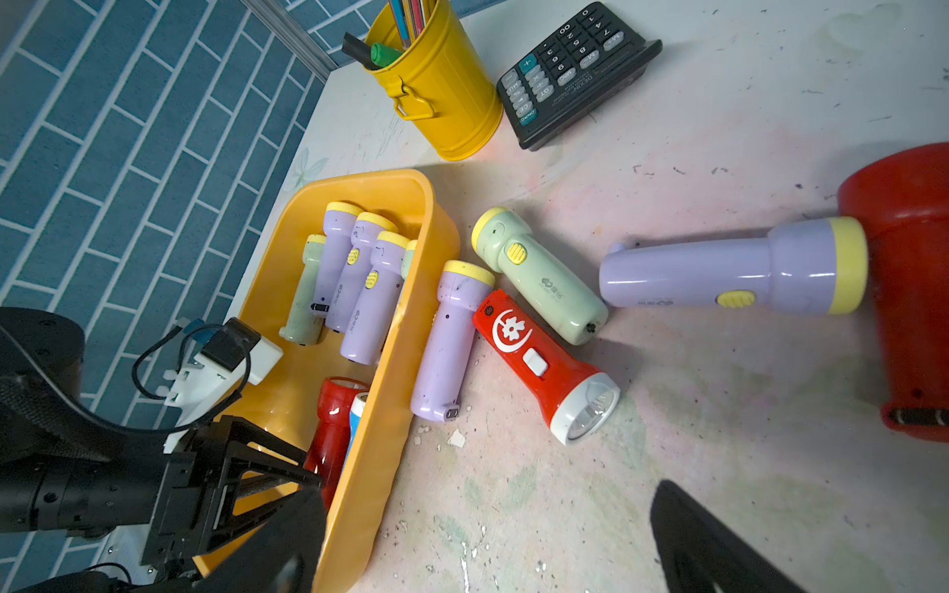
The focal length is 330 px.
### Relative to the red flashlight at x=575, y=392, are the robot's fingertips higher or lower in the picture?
Lower

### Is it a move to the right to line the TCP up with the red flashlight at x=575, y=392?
Yes

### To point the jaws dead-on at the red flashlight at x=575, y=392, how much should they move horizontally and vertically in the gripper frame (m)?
right 0.055 / down 0.040

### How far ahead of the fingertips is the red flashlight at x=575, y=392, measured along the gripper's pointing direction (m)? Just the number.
0.091

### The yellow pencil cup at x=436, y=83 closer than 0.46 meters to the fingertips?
Yes

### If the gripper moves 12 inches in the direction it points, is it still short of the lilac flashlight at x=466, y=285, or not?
No

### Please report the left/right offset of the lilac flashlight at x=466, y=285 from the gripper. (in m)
left 0.012

